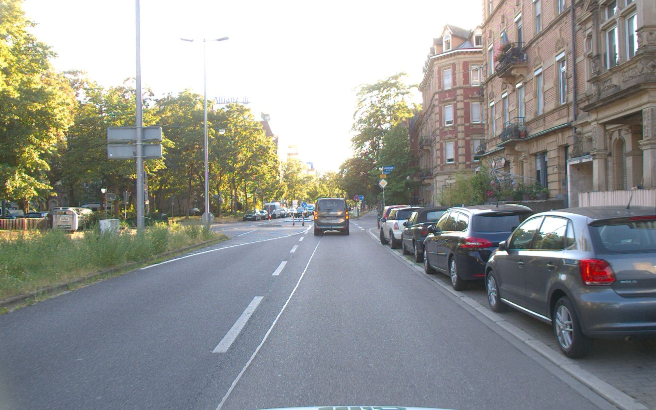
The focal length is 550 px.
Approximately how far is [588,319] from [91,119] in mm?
48581

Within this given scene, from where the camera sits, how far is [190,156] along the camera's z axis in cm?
6770

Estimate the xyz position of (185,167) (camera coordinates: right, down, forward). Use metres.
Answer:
(-17.55, -3.88, 65.48)

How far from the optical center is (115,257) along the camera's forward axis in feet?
41.0

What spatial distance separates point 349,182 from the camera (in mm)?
77059

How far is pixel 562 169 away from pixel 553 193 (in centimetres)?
125

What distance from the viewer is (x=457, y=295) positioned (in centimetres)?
976

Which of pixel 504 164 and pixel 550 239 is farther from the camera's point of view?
pixel 504 164

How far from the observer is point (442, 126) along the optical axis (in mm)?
55691

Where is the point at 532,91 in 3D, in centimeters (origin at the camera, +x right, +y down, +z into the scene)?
(1013, -538, 2814)

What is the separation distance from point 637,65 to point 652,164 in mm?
2862

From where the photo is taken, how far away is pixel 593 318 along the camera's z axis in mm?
5216

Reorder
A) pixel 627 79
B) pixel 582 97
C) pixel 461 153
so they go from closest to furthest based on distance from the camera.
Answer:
1. pixel 627 79
2. pixel 582 97
3. pixel 461 153

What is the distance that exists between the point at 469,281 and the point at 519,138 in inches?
823

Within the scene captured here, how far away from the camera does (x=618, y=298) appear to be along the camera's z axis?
5.15 meters

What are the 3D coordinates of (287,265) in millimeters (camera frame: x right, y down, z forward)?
(-1209, 1628, 14663)

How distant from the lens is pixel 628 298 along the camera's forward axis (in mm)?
5108

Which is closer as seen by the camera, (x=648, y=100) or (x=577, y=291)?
(x=577, y=291)

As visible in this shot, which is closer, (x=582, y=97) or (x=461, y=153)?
(x=582, y=97)

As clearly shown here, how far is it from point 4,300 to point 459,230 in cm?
766

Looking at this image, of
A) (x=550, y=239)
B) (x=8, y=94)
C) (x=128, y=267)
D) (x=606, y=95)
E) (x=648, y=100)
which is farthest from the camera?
(x=8, y=94)

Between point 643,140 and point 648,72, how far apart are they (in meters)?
1.82

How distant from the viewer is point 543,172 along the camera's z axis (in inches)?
1079
